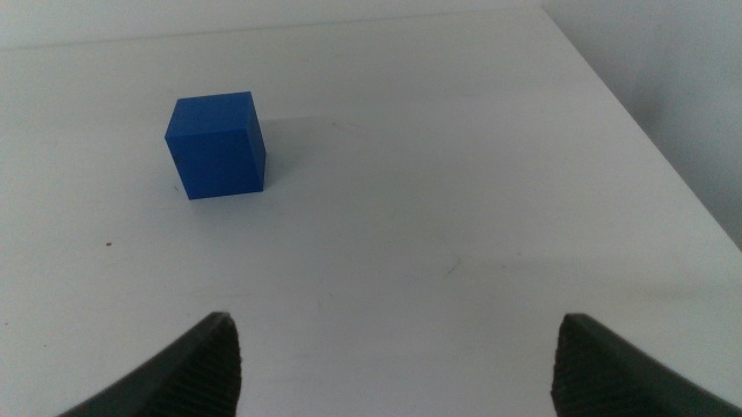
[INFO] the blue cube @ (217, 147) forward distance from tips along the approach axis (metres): 0.232
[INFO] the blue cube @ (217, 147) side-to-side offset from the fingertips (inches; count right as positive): -4.2
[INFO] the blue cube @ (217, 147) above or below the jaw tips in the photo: above
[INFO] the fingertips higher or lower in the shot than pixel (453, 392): higher
